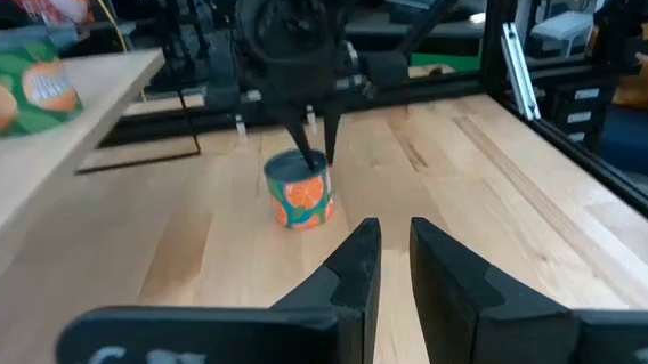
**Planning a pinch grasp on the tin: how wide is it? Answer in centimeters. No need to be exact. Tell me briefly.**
The tin: about 6 centimetres.

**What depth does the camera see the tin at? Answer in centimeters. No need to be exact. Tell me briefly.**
That's 34 centimetres.

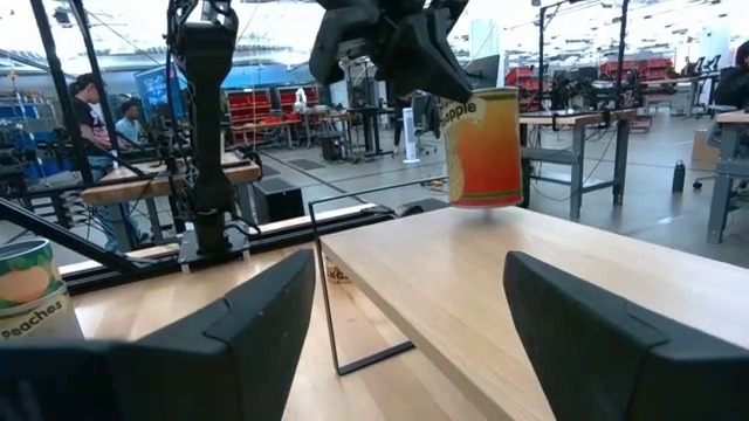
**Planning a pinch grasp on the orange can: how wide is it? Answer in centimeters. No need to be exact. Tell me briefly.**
The orange can: about 7 centimetres.

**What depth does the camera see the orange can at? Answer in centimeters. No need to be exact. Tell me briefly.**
That's 32 centimetres.

